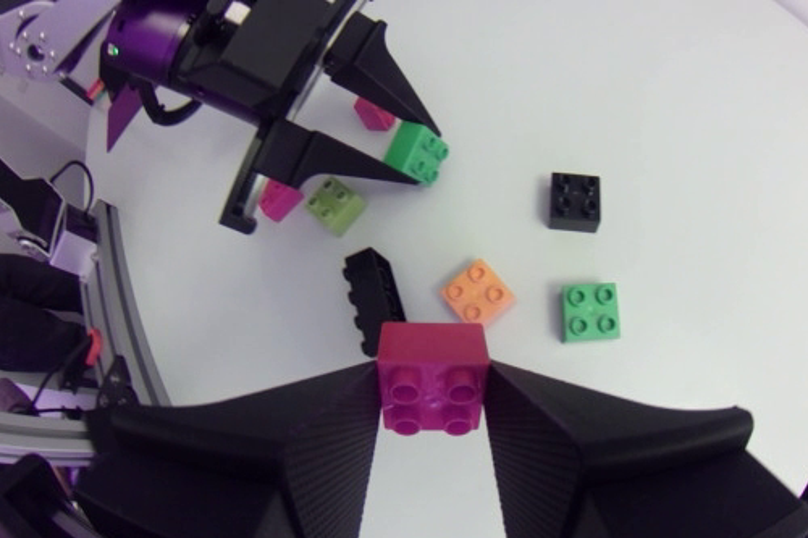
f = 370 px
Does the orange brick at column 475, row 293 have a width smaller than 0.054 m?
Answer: yes
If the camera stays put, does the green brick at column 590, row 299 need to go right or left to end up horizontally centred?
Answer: left
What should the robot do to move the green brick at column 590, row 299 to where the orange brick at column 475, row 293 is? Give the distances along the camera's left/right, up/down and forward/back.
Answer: 0.063 m left / 0.003 m up / 0.016 m forward
